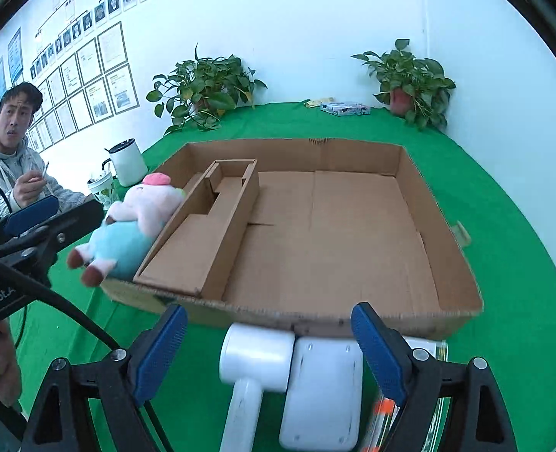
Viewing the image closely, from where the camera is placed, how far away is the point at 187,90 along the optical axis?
829 mm

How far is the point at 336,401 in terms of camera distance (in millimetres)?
150

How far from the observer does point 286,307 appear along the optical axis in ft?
0.81

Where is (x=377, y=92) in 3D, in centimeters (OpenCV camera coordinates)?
(50.6, -67.7, 97.5)

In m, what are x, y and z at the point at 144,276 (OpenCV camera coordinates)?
(-0.135, 0.050, 0.207)

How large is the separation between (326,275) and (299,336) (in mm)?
93

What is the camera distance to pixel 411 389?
5.1 centimetres

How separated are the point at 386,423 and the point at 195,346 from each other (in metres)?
0.20

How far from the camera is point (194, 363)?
0.666 feet

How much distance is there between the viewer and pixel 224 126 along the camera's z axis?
0.83m

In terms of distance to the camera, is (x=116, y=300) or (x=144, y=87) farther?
(x=144, y=87)

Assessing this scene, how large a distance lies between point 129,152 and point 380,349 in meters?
0.62

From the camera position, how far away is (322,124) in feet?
2.48

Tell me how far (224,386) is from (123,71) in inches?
64.81

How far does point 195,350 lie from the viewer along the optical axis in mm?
214

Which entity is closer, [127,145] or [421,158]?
[127,145]

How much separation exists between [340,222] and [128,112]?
60.35 inches

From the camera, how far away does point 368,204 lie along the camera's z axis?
1.218ft

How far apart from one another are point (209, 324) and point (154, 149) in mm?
746

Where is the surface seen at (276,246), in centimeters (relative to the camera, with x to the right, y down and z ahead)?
(-0.3, 2.8, 31.8)

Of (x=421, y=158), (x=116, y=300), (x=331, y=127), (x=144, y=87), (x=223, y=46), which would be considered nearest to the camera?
(x=116, y=300)

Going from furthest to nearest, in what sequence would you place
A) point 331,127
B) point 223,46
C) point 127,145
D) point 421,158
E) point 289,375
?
point 223,46, point 331,127, point 421,158, point 127,145, point 289,375

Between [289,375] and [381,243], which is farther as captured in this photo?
[381,243]
